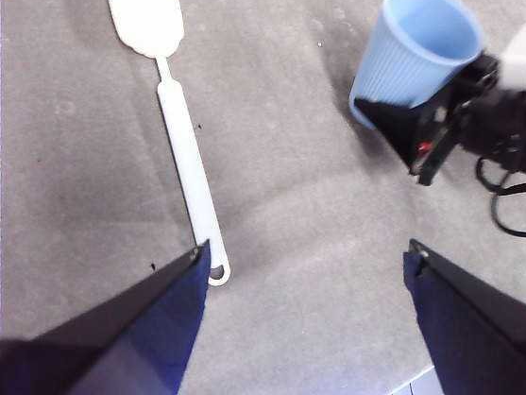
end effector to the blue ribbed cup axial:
272 mm
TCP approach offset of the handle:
193 mm
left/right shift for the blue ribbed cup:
Right: 101 mm
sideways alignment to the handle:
Left: 91 mm
